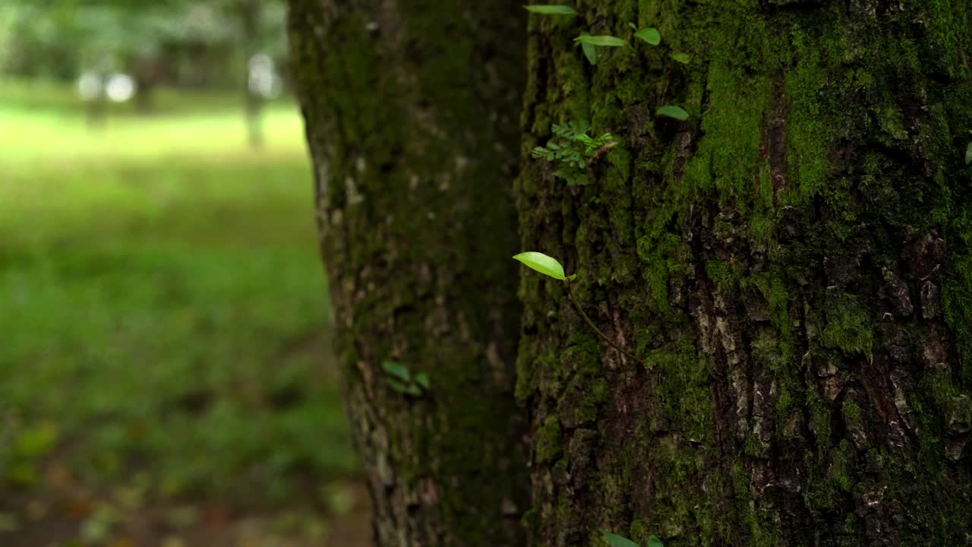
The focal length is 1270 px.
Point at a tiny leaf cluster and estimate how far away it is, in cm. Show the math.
Pixel: (573, 151)
Endpoints: (534, 156), (613, 135)
Size in the image = √((613 - 534)² + (156 - 135)²) = 82 px
Real size ≈ 5.1 cm
Depth = focal length · real size / size in the image = 1270 · 5.1 / 82 = 79.0 cm
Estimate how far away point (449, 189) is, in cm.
99.7
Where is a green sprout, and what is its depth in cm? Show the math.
Pixel: (560, 276)
Endpoints: (530, 251), (639, 362)
Size in the image = √((639 - 530)² + (362 - 251)²) = 156 px
Real size ≈ 9.0 cm
Depth = focal length · real size / size in the image = 1270 · 9.0 / 156 = 73.3 cm
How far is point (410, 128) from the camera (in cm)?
100.1
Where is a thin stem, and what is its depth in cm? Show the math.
Pixel: (595, 326)
Endpoints: (564, 280), (642, 363)
Size in the image = √((642 - 564)² + (363 - 280)²) = 114 px
Real size ≈ 7.0 cm
Depth = focal length · real size / size in the image = 1270 · 7.0 / 114 = 78.0 cm
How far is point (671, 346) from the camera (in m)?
0.764
